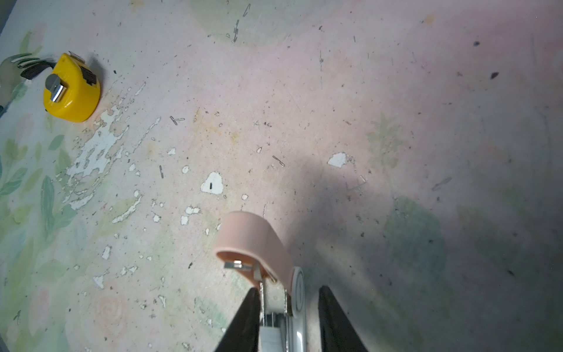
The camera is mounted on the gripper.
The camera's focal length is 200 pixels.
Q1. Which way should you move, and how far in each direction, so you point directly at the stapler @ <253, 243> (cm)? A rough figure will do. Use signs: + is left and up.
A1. [+1, +3]

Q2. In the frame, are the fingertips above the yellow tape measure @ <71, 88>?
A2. no

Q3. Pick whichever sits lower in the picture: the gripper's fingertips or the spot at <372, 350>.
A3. the spot at <372, 350>

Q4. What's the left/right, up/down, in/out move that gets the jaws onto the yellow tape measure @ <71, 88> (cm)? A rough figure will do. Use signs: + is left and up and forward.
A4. [+22, +8, +16]

